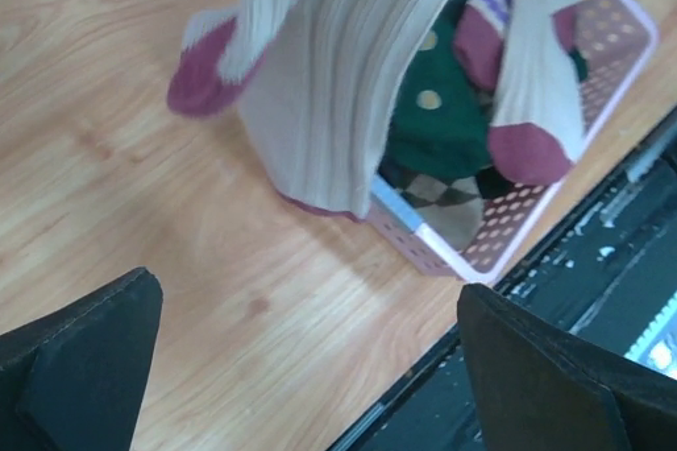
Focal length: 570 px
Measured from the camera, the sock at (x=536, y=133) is 399 mm away.
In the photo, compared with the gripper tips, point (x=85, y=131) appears higher.
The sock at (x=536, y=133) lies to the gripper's right.
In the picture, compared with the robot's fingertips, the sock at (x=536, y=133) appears higher.
